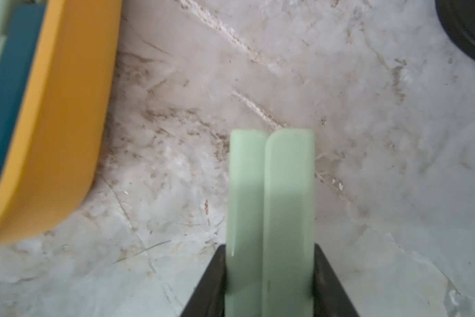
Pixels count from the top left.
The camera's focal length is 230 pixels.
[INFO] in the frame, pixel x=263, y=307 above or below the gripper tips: Below.
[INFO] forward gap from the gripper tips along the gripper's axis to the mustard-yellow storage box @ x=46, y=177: 0.03m.
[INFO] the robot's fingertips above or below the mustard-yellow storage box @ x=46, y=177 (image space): Below.
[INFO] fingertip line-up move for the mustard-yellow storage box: Left: 0.12m, up: 0.01m.
